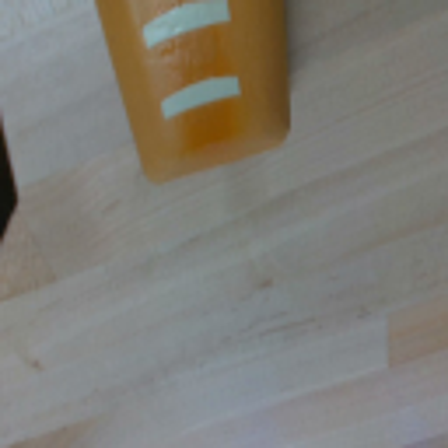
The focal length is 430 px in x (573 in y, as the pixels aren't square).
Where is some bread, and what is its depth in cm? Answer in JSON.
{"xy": [197, 78], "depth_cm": 10.6}
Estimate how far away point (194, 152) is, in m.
0.116
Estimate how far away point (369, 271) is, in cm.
19.1
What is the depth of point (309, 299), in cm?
19.7
